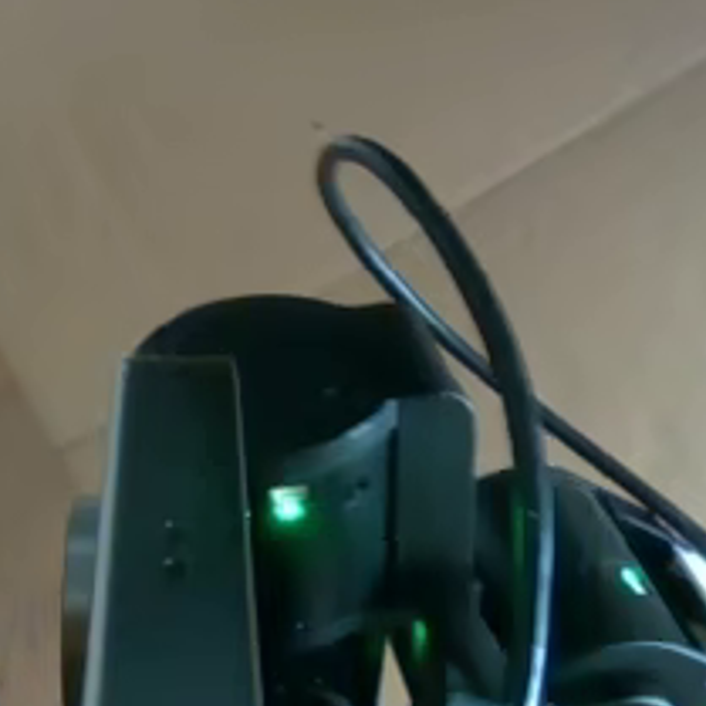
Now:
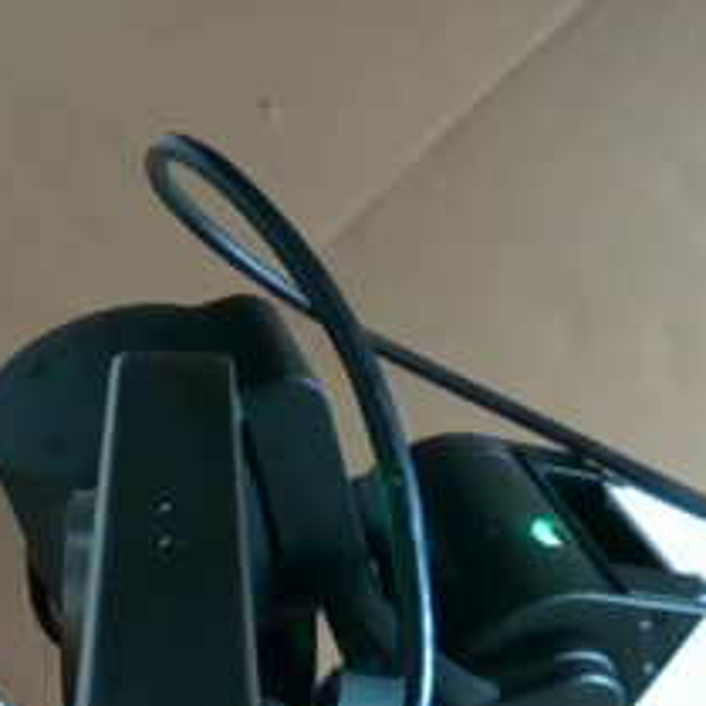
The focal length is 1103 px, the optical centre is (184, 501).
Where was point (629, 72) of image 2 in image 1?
[673, 169]
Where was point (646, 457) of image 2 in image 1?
hidden
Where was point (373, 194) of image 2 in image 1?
[407, 234]
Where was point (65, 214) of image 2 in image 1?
[105, 191]
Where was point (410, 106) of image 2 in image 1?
[460, 157]
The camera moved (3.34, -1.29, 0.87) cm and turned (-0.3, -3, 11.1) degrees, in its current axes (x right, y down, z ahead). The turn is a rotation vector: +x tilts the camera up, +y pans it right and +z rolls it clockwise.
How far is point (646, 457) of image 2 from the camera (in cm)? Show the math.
In image 1: hidden, so can't triangulate
Depth by eye ≈ 92.9 cm
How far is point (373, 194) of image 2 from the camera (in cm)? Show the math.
In image 1: (407, 234)
Lens distortion: small
Corrected for the turn = (407, 234) rotated by (0.3, 3, -11.1) degrees = (411, 181)
Shift in x = 411 − 373 = 38 px
Pixels from centre = 411 − 184 = 227 px
Depth = (focal length × move right − pixels from centre × move ahead) / shift = (1103 × 3.34 − 227 × 0.87) / 38 = (3684.02 − 197.49) / 38 = 3486.53 / 38 = 91.8 cm
